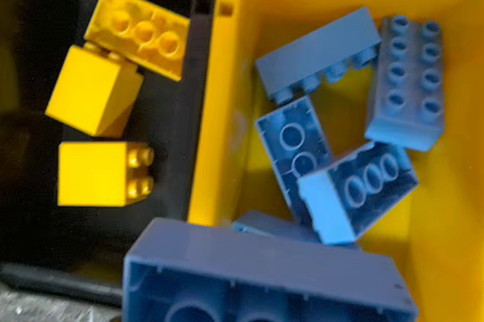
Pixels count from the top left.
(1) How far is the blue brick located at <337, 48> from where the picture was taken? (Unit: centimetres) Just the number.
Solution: 18
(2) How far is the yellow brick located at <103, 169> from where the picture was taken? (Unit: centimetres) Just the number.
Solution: 19
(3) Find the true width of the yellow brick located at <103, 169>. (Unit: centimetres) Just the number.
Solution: 3
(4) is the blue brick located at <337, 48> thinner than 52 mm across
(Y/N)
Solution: Y
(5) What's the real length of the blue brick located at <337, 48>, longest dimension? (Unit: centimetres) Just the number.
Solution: 6
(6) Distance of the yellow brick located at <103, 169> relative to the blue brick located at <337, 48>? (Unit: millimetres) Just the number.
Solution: 138
